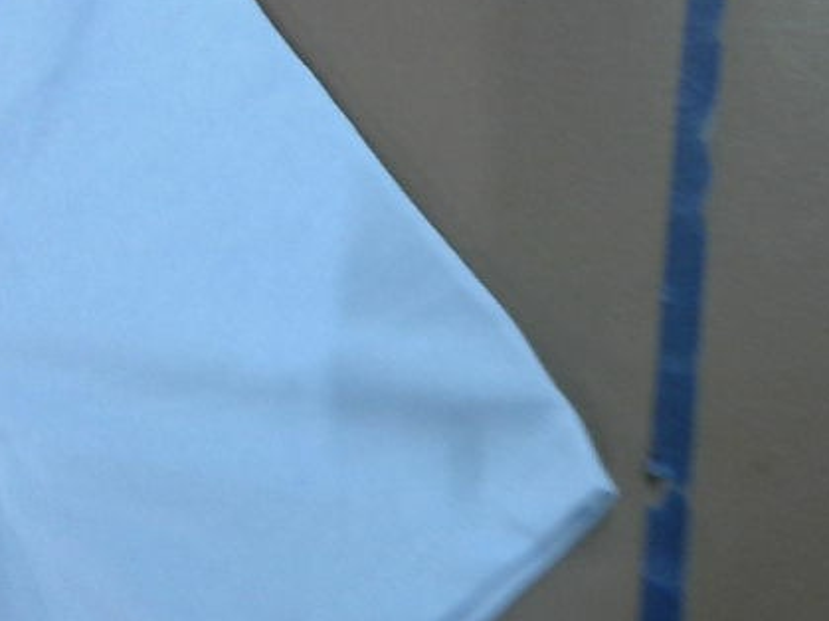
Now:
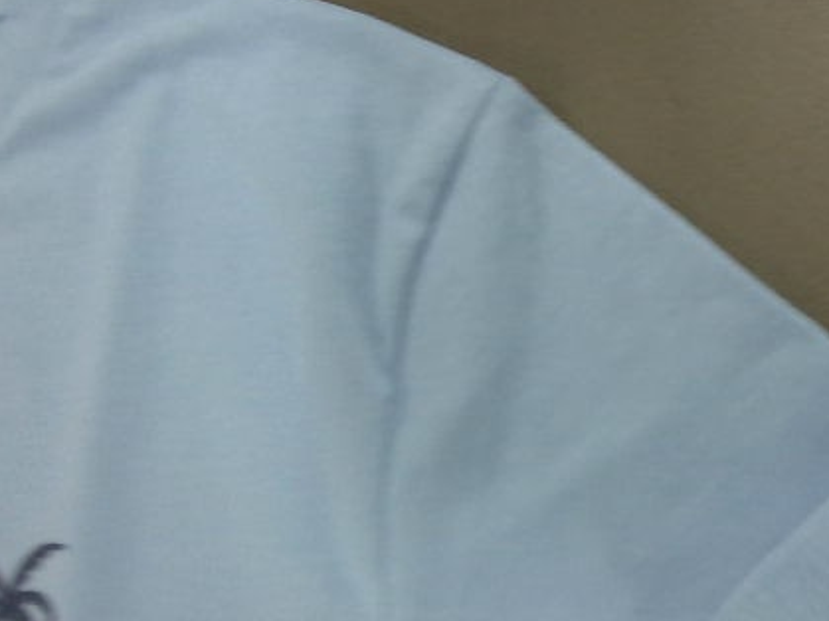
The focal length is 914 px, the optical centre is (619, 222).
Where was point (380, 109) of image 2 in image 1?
out of view
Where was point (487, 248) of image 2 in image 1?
out of view
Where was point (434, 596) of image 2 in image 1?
out of view
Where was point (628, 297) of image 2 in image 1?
[176, 31]
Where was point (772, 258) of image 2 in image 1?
[302, 15]
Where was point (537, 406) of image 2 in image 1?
[78, 111]
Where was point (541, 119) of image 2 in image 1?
out of view
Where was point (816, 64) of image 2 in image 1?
out of view
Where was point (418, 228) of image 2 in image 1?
out of view
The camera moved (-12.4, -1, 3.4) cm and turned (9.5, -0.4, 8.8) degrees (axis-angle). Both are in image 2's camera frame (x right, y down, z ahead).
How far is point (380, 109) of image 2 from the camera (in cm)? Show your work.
Match in image 1: out of view, so can't triangulate
Depth by eye ~ 24.4 cm
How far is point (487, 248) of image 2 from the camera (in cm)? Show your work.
Match in image 1: out of view, so can't triangulate
Depth by eye ~ 22.2 cm
